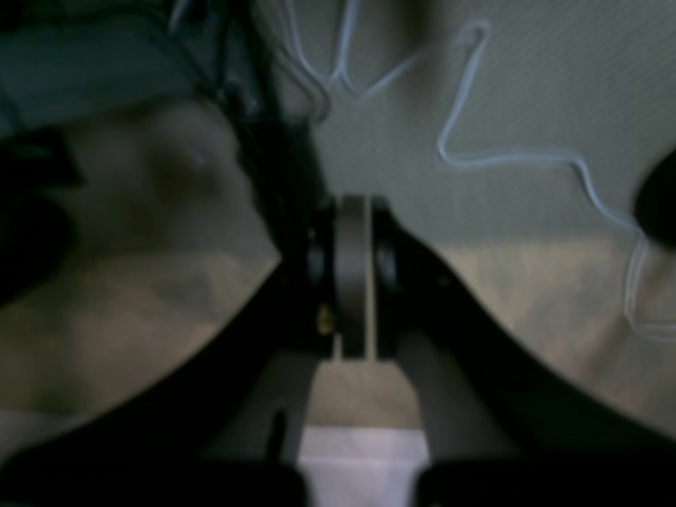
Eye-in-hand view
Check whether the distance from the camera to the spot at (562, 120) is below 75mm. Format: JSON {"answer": false}
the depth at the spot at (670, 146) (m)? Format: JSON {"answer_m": 0.133}
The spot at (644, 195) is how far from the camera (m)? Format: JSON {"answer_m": 0.143}
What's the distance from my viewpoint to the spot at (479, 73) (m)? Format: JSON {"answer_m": 0.132}
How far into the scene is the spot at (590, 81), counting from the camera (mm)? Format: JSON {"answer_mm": 128}
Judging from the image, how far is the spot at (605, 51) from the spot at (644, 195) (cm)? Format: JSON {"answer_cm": 5.9}
